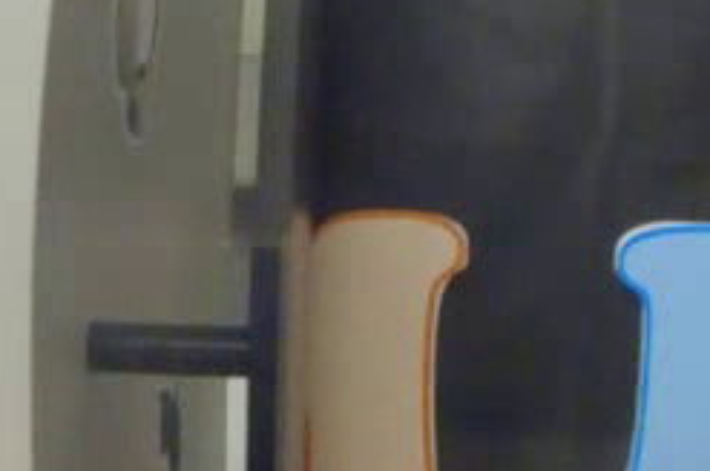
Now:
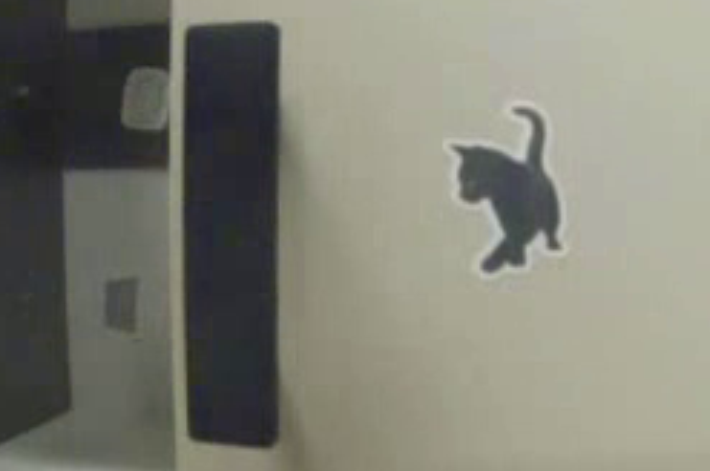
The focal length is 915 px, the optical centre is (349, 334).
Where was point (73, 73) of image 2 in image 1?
out of view
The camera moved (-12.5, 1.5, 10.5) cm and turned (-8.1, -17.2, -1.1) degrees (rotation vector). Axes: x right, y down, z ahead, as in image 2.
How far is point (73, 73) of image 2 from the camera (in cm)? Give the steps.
Same point in image 1: out of view, so can't triangulate
Depth by eye ~ 66.6 cm
